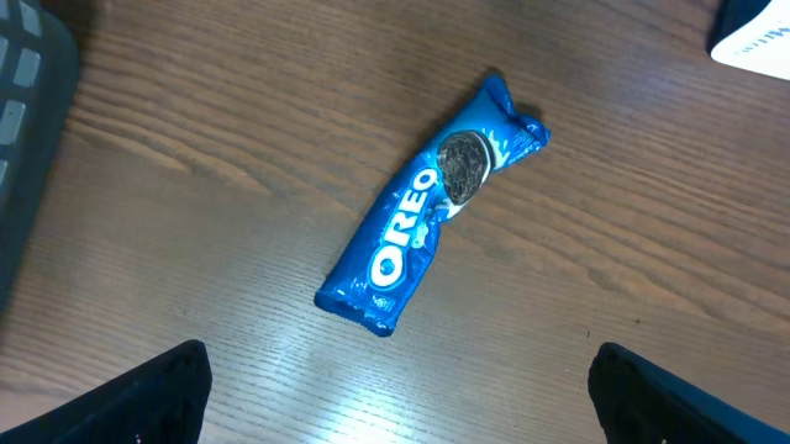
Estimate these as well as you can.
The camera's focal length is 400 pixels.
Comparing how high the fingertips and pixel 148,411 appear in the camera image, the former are higher.
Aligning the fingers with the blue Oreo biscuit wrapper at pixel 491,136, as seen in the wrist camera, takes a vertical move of 0.008 m up.
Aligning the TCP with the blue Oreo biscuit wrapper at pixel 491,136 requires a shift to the right.
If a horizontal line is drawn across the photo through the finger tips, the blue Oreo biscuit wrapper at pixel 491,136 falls above it.
